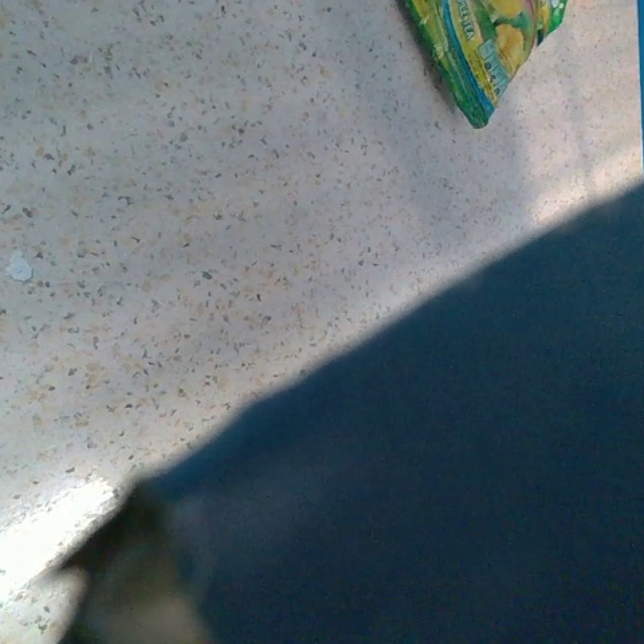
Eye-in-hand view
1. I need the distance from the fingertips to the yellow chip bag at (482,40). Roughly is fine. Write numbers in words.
three hundred six millimetres
